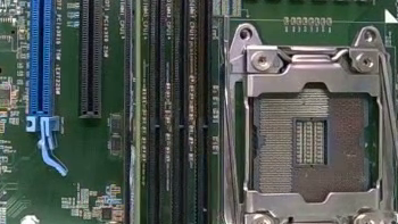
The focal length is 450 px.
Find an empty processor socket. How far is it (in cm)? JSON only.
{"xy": [309, 141], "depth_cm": 19.5}
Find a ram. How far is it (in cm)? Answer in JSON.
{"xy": [136, 100], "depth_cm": 18.9}
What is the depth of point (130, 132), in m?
0.191
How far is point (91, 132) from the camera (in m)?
0.193
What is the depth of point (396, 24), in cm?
20.1
